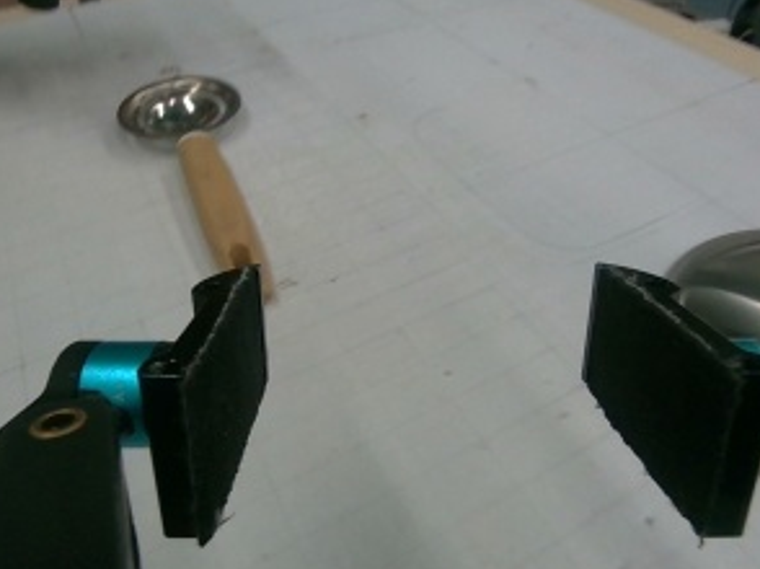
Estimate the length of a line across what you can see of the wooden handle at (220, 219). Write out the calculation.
True size ~ 2.2 cm
Edges: (203, 226), (247, 209)
Apparent size = sqrt((247 - 203)**2 + (226 - 209)**2) = 47 px
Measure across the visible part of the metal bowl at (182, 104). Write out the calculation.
True size ~ 7.4 cm
Edges: (122, 106), (239, 106)
Apparent size = 239 - 122 = 117 px
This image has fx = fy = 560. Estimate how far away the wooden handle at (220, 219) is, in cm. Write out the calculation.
Distance = focal length * true size / apparent size = 560 * 2.2 / 47 = 26.2 cm
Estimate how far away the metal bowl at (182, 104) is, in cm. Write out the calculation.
Distance = focal length * true size / apparent size = 560 * 7.4 / 117 = 35.4 cm
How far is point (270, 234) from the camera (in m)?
0.28
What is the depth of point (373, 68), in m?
0.40
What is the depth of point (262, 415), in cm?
20.8
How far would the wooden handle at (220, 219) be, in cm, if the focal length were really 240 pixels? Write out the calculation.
Distance = focal length * true size / apparent size = 240 * 2.2 / 47 = 11.2 cm
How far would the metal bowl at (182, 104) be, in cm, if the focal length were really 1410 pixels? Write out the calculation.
Distance = focal length * true size / apparent size = 1410 * 7.4 / 117 = 89.2 cm
